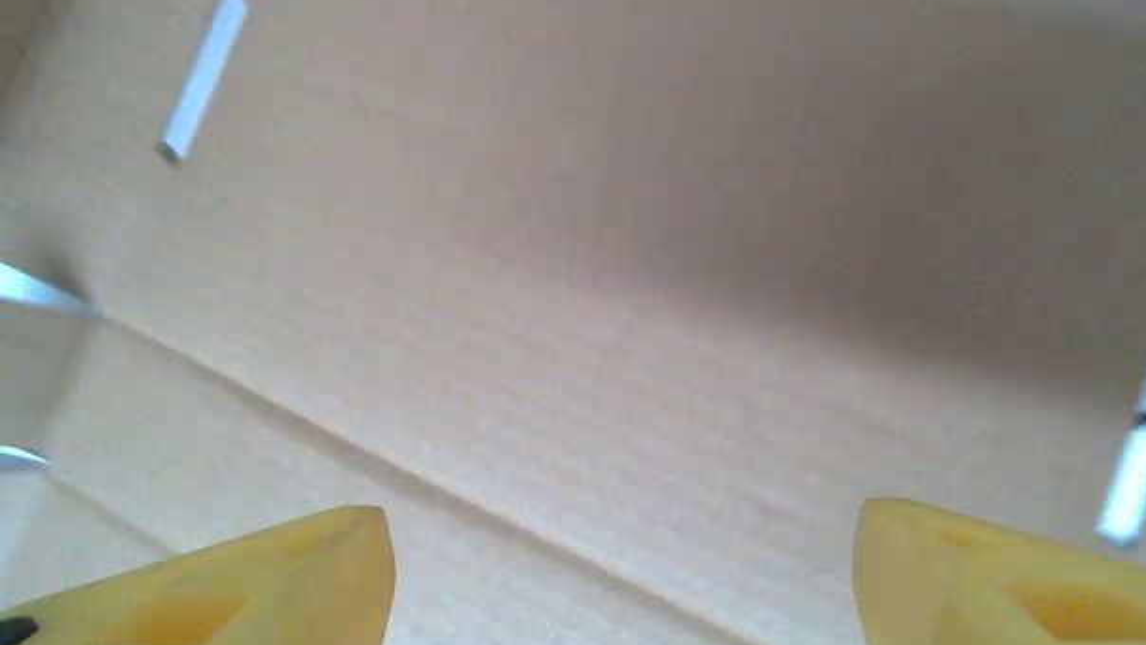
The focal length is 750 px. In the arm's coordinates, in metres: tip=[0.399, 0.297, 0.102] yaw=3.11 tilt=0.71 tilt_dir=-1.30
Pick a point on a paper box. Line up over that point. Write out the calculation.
Paper box: pixel (627, 239)
Going straight down, the gripper lands at: (716, 484)
Offset right in the image ≈ -0.019 m
Offset up in the image ≈ 0.060 m
Image right, in the arm's axes = (cos(yaw), sin(yaw)) = (cos(3.11), sin(3.11)) = (-1.000, 0.032)
Image up, in the arm's axes = (-sin(yaw), cos(yaw)) = (-0.032, -1.000)
Move = offset right · image right + offset up · image up = -0.019 · (-1.000, 0.032) + 0.060 · (-0.032, -1.000) = (0.017, -0.061) m
Goal = tip + move = (0.399, 0.297) + (0.017, -0.061) = (0.416, 0.236) m
Length of the move = √(0.017² + (-0.061)²) = 0.063 m
Already lined up (within 0.02 m)? 0.063 ≥ 0.02, so no
